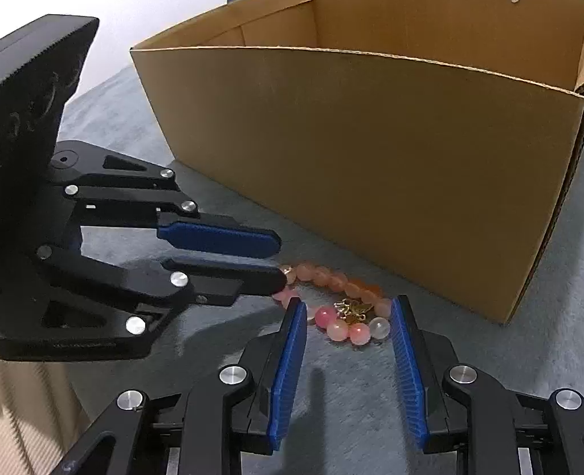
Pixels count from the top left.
Find the depth of the spot at (235, 272). In cm, please.
Depth: 14.5 cm.

How far from the camera would you say the spot at (424, 144) is? In cm, please.
9.8 cm from the camera.

How far away does the box at (419, 172) sit from the point where this was shot? In cm, please.
The camera is 10.8 cm from the box at (419, 172).

does the spot at (160, 15) exceed 200 cm in distance from the camera
(yes/no)
No

depth of the spot at (350, 202)
In cm, please.
Its depth is about 15.0 cm.

Measure the straight-line distance from the spot at (424, 144) to the box at (419, 172). In cm, please.
About 1.2 cm apart.

Range to the spot at (181, 331)? In cm, please.
About 17.6 cm from the camera.

Tell me which of the spot at (299, 139) and the spot at (447, 23) is more distant from the lens.
The spot at (447, 23) is deeper.

